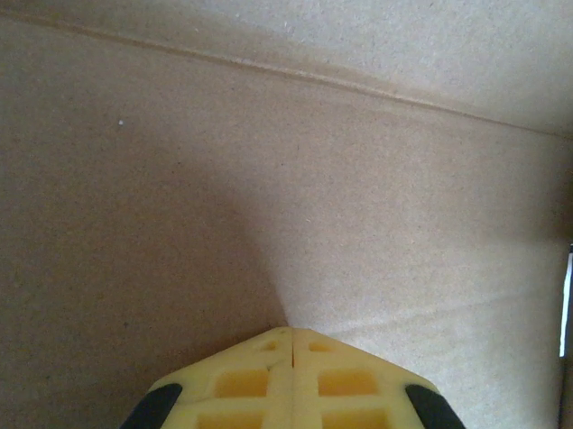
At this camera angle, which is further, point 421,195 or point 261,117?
point 421,195

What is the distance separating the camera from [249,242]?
90mm

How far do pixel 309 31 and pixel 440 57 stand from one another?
5.3cm

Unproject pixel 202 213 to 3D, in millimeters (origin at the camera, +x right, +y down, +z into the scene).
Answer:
(-20, 0, 84)

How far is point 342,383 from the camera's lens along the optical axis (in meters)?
0.072

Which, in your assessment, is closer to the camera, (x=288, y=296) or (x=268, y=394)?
(x=268, y=394)

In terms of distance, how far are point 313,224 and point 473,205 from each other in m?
0.074

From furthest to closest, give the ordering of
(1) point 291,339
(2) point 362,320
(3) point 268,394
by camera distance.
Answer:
(2) point 362,320 → (1) point 291,339 → (3) point 268,394

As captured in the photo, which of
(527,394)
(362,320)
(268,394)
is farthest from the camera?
(527,394)

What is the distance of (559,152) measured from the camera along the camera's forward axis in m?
0.167

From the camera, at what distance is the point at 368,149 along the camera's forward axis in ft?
0.354

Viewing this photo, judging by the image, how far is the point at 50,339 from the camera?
70 millimetres

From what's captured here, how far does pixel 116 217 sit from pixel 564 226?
7.86 inches

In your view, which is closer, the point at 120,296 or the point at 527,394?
the point at 120,296

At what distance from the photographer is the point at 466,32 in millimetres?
127

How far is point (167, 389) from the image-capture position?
0.063 metres

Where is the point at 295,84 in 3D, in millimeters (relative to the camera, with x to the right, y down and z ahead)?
(2, -34, 94)

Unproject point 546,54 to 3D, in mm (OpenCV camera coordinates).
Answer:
(112, -69, 154)

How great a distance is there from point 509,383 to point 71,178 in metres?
0.188

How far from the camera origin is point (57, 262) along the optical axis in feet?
0.229

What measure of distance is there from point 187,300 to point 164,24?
0.202ft

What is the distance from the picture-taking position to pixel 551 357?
0.179m

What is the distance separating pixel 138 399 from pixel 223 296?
29 millimetres
